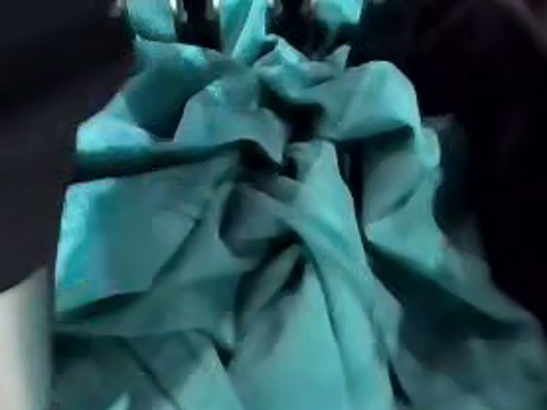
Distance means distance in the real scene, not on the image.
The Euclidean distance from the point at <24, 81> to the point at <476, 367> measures 13.0 centimetres.
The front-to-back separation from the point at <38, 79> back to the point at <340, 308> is 6.7 centimetres.
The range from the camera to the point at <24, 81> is 5.5 centimetres.
